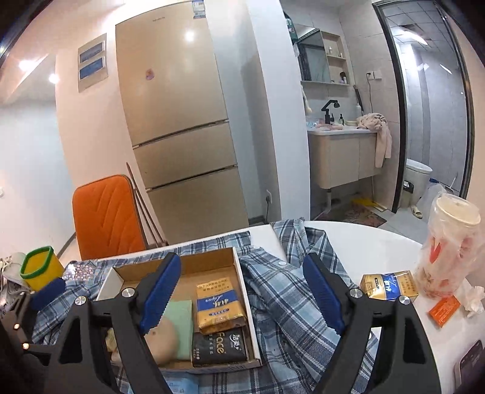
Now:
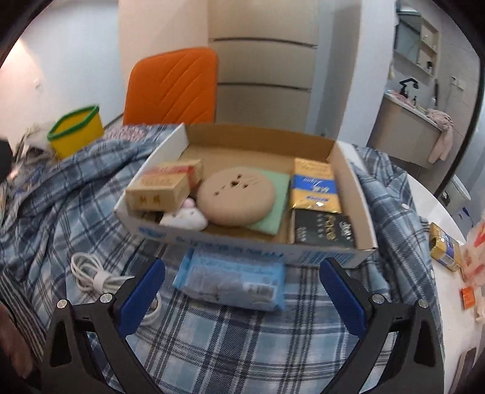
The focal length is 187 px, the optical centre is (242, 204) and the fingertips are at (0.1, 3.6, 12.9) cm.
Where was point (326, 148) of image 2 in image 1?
[228, 257]
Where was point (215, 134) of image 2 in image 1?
[141, 270]
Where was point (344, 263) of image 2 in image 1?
[243, 368]
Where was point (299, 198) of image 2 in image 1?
[203, 317]
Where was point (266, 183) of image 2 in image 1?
[167, 325]
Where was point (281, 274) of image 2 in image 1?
[188, 385]
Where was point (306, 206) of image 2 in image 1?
[210, 322]
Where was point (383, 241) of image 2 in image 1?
[285, 337]
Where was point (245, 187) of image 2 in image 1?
[154, 333]
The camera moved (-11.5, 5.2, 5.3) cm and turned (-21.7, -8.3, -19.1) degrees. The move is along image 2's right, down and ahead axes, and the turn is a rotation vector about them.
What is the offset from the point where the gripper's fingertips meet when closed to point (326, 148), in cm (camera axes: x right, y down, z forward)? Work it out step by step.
In image 1: (228, 257)
Lens distortion: too large to triangulate
Depth by eye ≈ 25.4 cm
Right of the camera ≈ 12.9 cm
Down from the camera ≈ -8.4 cm
From the fingertips = (right, down, depth) - fingertips = (12.9, -8.4, 25.4) - (0.1, 3.6, 12.9) = (12.8, -12.0, 12.5) cm
Between the fingers? no
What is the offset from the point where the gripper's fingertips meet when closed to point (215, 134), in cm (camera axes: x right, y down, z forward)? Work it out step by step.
In image 1: (141, 270)
Lens distortion: too large to triangulate
Depth by eye ≈ 27.1 cm
Right of the camera ≈ -4.1 cm
Down from the camera ≈ -10.8 cm
From the fingertips = (right, down, depth) - fingertips = (-4.1, -10.8, 27.1) - (0.1, 3.6, 12.9) = (-4.2, -14.4, 14.2) cm
Between the fingers? no
